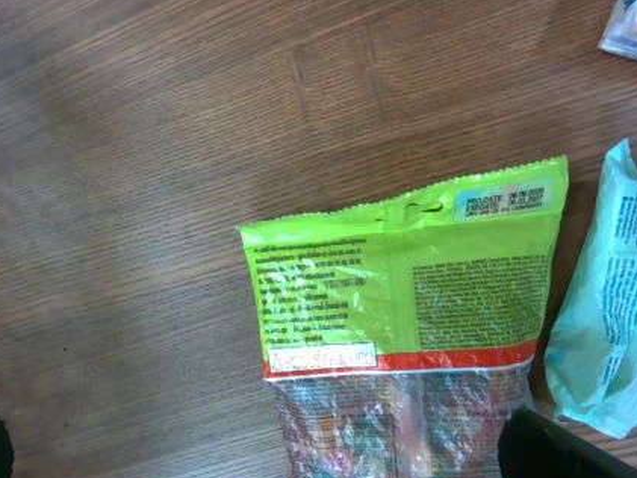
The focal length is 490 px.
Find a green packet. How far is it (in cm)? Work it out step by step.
Position in the image: (400, 280)
Edge pixels: (265, 376), (536, 336)
Span in pixels = √((536 - 265)² + (376 - 336)²) = 274 px
True span ≈ 12.3 cm
Depth = focal length × true span / span in pixels = 490 × 12.3 / 274 = 22.0 cm
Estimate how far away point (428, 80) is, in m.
0.233
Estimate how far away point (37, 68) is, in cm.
25.7
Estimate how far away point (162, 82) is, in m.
0.249
